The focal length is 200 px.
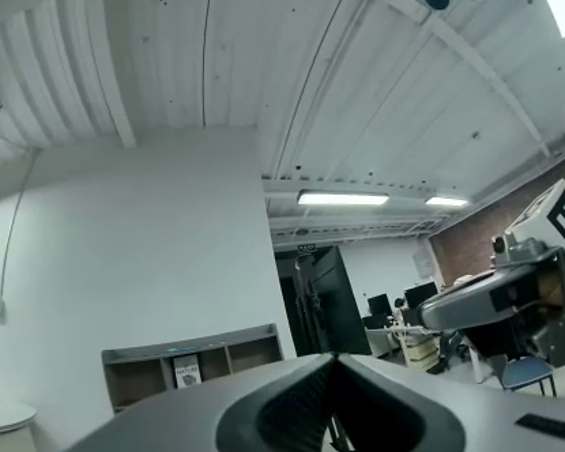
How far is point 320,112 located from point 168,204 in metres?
1.42

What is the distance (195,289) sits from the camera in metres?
1.10

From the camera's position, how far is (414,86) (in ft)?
4.80

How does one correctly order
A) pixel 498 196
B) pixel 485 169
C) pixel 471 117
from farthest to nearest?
1. pixel 498 196
2. pixel 485 169
3. pixel 471 117

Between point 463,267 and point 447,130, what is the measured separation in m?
3.78

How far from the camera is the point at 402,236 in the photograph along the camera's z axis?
4.26 metres

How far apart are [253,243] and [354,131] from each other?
5.078 ft

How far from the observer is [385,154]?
2315 millimetres

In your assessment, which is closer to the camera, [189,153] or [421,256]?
[189,153]

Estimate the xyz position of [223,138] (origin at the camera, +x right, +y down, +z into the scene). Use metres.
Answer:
(-0.485, -0.709, 1.662)

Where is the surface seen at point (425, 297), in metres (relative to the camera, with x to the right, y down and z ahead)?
(1.867, 0.923, 2.168)

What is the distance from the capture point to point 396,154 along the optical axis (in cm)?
232.5

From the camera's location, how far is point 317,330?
4.692ft

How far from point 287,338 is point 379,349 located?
3.49 metres

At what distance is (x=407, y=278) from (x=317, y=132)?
376.8 centimetres

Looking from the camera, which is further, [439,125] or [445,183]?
[445,183]

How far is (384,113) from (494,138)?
2.07 m

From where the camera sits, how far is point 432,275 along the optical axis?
4016 mm

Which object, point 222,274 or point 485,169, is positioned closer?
point 222,274

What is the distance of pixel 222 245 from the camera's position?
4.077 feet

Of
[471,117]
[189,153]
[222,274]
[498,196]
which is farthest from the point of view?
[498,196]

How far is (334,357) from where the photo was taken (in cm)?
9.3

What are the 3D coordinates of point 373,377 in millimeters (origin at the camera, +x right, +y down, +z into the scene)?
(37, 66, 68)
